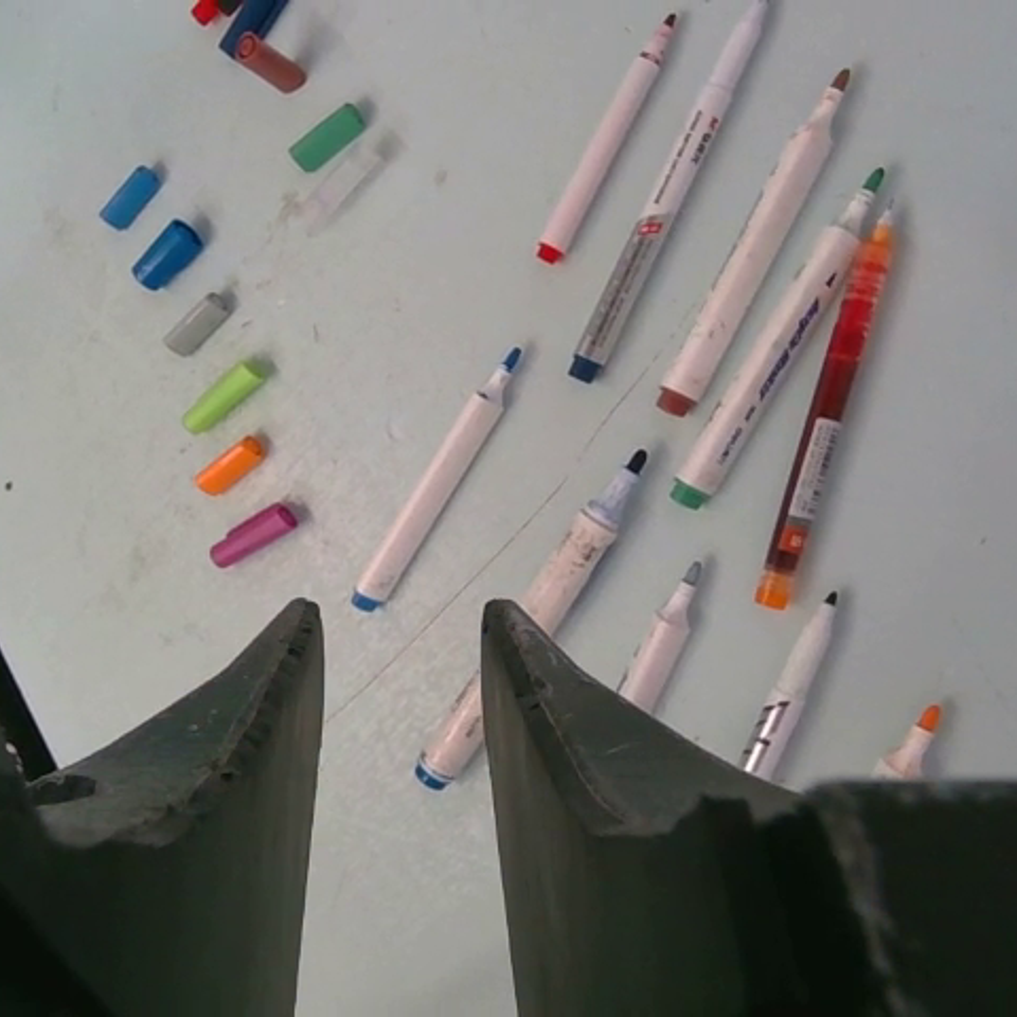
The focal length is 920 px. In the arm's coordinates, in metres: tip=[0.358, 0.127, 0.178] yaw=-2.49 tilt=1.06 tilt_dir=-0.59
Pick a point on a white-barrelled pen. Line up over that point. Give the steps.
White-barrelled pen: at (668, 636)
Going straight down, the gripper lands at: (665, 600)
Offset right in the image ≈ 0.001 m
Offset up in the image ≈ -0.012 m
Image right, in the arm's axes = (cos(yaw), sin(yaw)) = (cos(-2.49), sin(-2.49)) = (-0.795, -0.606)
Image up, in the arm's axes = (-sin(yaw), cos(yaw)) = (0.606, -0.795)
Move = offset right × image right + offset up × image up = 0.001 × (-0.795, -0.606) + (-0.012) × (0.606, -0.795) = (-0.008, 0.009) m
Goal = tip + move = (0.358, 0.127) + (-0.008, 0.009) = (0.350, 0.136) m
Length of the move = √((-0.008)² + 0.009²) = 0.012 m
Lined up before the move (within 0.02 m)? 0.012 < 0.02, so yes
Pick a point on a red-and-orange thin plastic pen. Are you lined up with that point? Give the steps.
Red-and-orange thin plastic pen: at (810, 467)
Going straight down, the gripper lands at: (665, 600)
Offset right in the image ≈ 0.045 m
Offset up in the image ≈ 0.039 m
Image right, in the arm's axes = (cos(yaw), sin(yaw)) = (cos(-2.49), sin(-2.49)) = (-0.795, -0.606)
Image up, in the arm's axes = (-sin(yaw), cos(yaw)) = (0.606, -0.795)
Move = offset right × image right + offset up × image up = 0.045 × (-0.795, -0.606) + 0.039 × (0.606, -0.795) = (-0.012, -0.058) m
Goal = tip + move = (0.358, 0.127) + (-0.012, -0.058) = (0.346, 0.069) m
Length of the move = √((-0.012)² + (-0.058)²) = 0.059 m
Lined up (within 0.02 m)? 0.059 ≥ 0.02, so no
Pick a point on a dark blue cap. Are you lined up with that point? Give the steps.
Dark blue cap: at (174, 248)
Going straight down, the gripper lands at: (665, 600)
Offset right in the image ≈ -0.204 m
Offset up in the image ≈ 0.153 m
Image right, in the arm's axes = (cos(yaw), sin(yaw)) = (cos(-2.49), sin(-2.49)) = (-0.795, -0.606)
Image up, in the arm's axes = (-sin(yaw), cos(yaw)) = (0.606, -0.795)
Move = offset right × image right + offset up × image up = -0.204 × (-0.795, -0.606) + 0.153 × (0.606, -0.795) = (0.255, 0.002) m
Goal = tip + move = (0.358, 0.127) + (0.255, 0.002) = (0.613, 0.129) m
Length of the move = √(0.255² + 0.002²) = 0.255 m
Lined up (within 0.02 m)? 0.255 ≥ 0.02, so no
